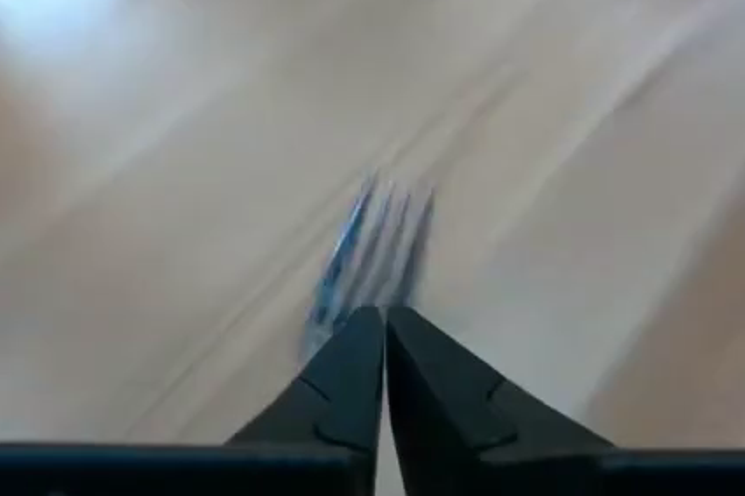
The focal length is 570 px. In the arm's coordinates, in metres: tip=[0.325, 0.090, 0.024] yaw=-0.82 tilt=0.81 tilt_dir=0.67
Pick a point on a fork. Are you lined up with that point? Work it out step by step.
Fork: at (370, 276)
Going straight down, the gripper lands at: (367, 373)
Error right in the picture: about 0.001 m
Error up in the picture: about 0.026 m
Picture right, in the arm's axes = (cos(yaw), sin(yaw)) = (cos(-0.82), sin(-0.82)) = (0.682, -0.731)
Picture up, in the arm's axes = (-sin(yaw), cos(yaw)) = (0.731, 0.682)
Move = error right * picture right + error up * picture up = 0.001 * (0.682, -0.731) + 0.026 * (0.731, 0.682) = (0.020, 0.017) m
Target = tip + move = (0.325, 0.090) + (0.020, 0.017) = (0.345, 0.107) m
Distance to move = sqrt(0.020^2 + 0.017^2) = 0.026 m
Lined up (within 0.02 m)? 0.026 >= 0.02, so no
